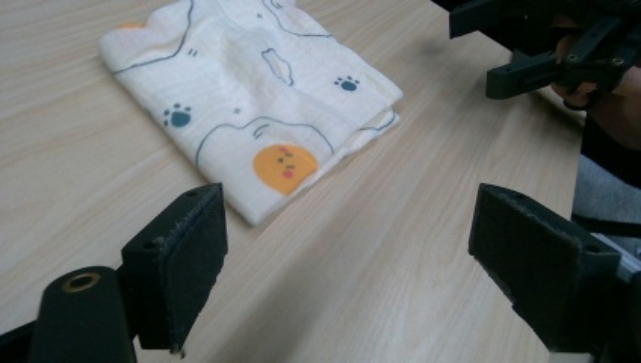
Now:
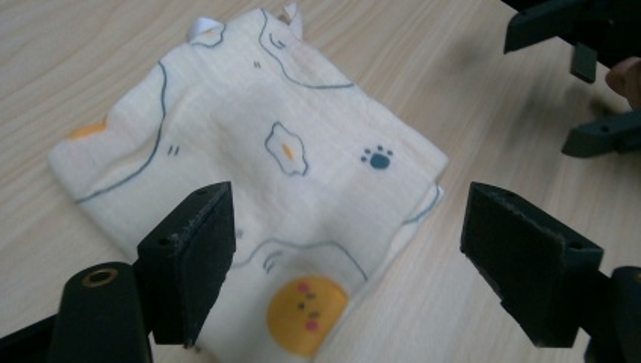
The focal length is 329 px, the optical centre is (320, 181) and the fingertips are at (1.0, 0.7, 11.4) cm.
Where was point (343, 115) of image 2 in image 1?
[322, 54]
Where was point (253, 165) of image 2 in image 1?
[252, 66]
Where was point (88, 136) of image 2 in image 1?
[132, 29]
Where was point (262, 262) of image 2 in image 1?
[252, 131]
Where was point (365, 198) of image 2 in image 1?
[336, 106]
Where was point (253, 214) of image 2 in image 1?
[248, 101]
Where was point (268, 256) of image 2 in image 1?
[257, 128]
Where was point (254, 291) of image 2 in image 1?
[245, 147]
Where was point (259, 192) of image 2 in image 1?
[254, 86]
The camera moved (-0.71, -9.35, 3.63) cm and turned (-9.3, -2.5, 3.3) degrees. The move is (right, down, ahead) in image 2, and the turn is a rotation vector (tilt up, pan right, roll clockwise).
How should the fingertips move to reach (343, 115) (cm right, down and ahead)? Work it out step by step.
Match in image 1: (322, 54)
Lens distortion: small
Corrected for the turn = (322, 54) rotated by (9.3, 2.5, -3.3) degrees = (328, -13)
Disparity in y = -13 − 115 = -128 px
Pixels from centre = -13 − 181 = -194 px
Depth = (focal length × move down − pixels from centre × move ahead) / disparity = (329 × (-9.35) − (-194) × 3.63) / (-128) = (-3076.15 − (-704.22)) / (-128) = -2371.93 / (-128) = 18.5 cm
Right of the camera = (x − centre x) × depth / focal length = (343 − 320) × 18.5 / 329 = 1.3 cm
Down from the camera = (y − centre y) × depth / focal length = (115 − 181) × 18.5 / 329 = -3.7 cm
From the fingertips = (right, down, depth) − fingertips = (1.3, -3.7, 18.5) − (1.0, 0.7, 11.4) = (0.3, -4.4, 7.1) cm
Between the fingers? no
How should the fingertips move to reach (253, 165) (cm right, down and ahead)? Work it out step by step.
Match in image 1: (252, 66)
Lens distortion: small
Corrected for the turn = (252, 66) rotated by (9.3, 2.5, -3.3) degrees = (254, 7)
Disparity in y = 7 − 165 = -158 px
Pixels from centre = 7 − 181 = -174 px
Depth = (focal length × move down − pixels from centre × move ahead) / disparity = (329 × (-9.35) − (-174) × 3.63) / (-158) = (-3076.15 − (-631.62)) / (-158) = -2444.53 / (-158) = 15.5 cm
Right of the camera = (x − centre x) × depth / focal length = (253 − 320) × 15.5 / 329 = -3.2 cm
Down from the camera = (y − centre y) × depth / focal length = (165 − 181) × 15.5 / 329 = -0.8 cm
From the fingertips = (right, down, depth) − fingertips = (-3.2, -0.8, 15.5) − (1.0, 0.7, 11.4) = (-4.2, -1.5, 4.1) cm
Between the fingers? no
